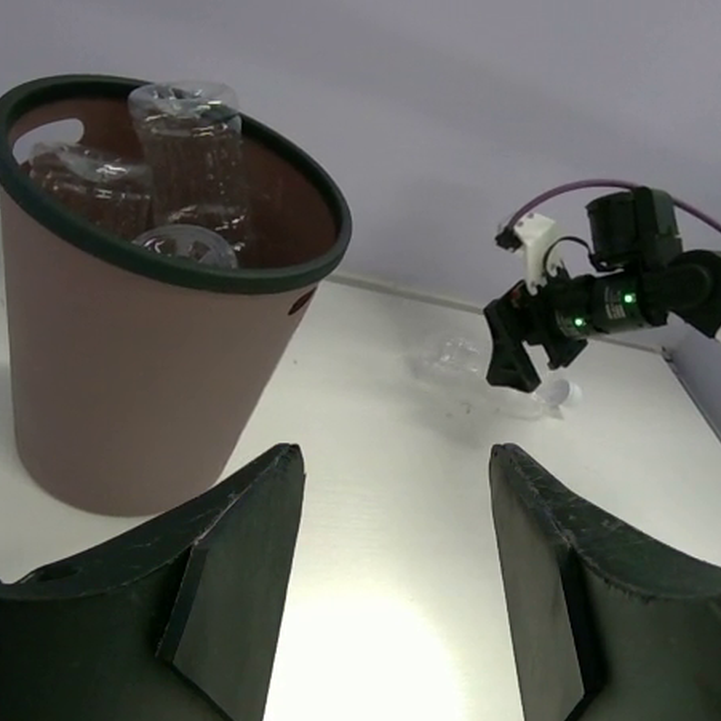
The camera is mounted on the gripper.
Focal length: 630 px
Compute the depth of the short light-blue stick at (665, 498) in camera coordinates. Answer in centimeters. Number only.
no short light-blue stick in view
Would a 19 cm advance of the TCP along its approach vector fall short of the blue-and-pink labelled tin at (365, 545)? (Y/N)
no blue-and-pink labelled tin in view
